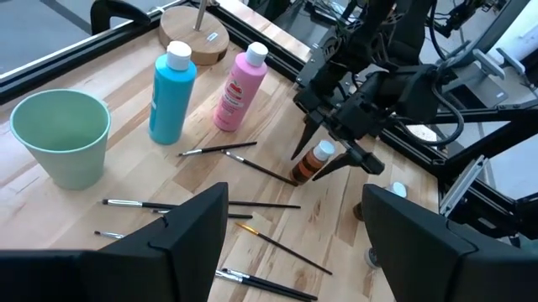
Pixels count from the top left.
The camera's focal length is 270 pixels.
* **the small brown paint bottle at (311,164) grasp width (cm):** 3.3
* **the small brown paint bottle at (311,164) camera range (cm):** 43.9
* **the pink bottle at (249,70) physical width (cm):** 4.7
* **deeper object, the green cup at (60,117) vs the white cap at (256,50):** white cap
